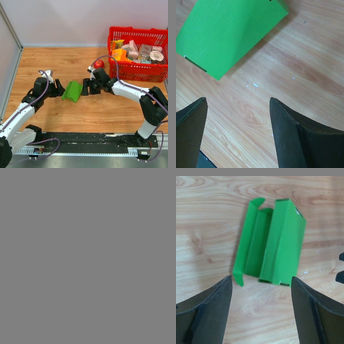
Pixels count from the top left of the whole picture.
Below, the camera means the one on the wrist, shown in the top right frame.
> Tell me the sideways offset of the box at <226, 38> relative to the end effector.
0.9 cm left.
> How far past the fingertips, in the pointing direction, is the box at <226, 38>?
That'd be 7.7 cm.
